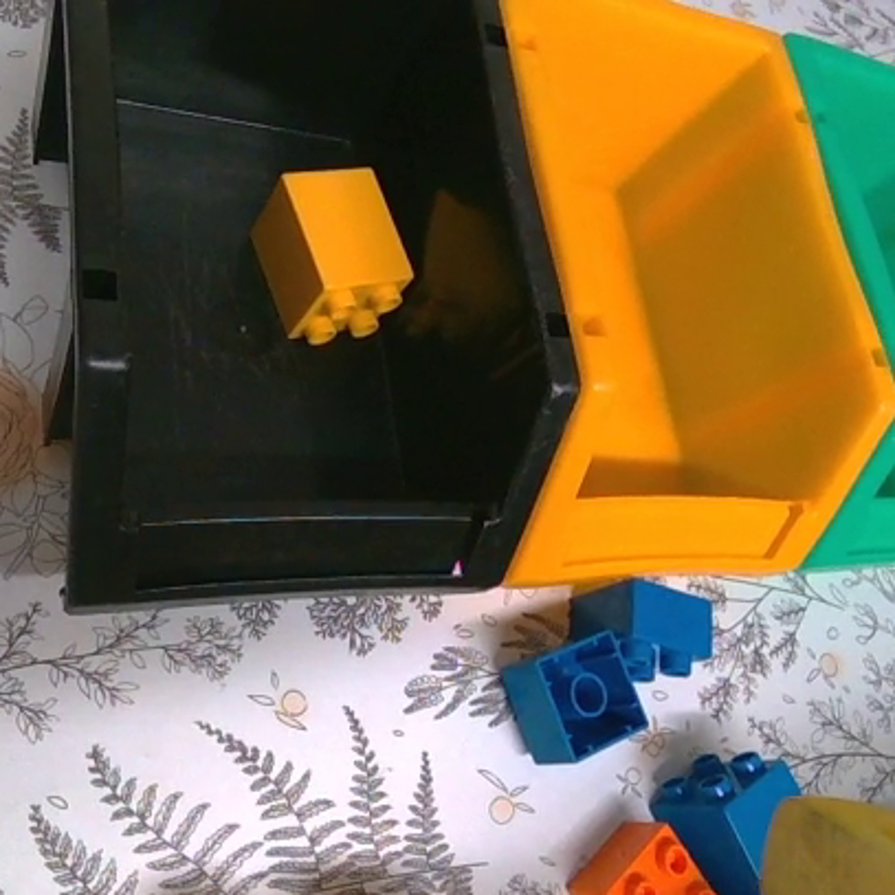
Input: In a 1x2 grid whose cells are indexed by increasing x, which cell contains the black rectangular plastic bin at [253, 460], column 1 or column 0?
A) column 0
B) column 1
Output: A) column 0
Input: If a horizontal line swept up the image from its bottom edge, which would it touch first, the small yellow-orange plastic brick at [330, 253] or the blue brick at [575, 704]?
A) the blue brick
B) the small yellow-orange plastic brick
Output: A) the blue brick
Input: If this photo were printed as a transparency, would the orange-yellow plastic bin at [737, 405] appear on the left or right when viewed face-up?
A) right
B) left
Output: A) right
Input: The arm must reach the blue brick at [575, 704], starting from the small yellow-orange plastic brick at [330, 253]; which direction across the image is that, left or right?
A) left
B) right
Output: B) right
